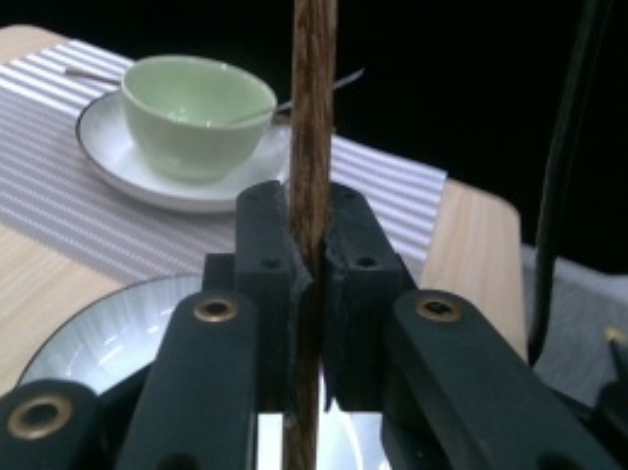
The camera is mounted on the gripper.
Toward the white plate at (191, 198), the pale green bowl at (191, 96) must move in the image in this vertical direction: down.
To bring the pale green bowl at (191, 96) to the horizontal middle of the image, push it to the right.
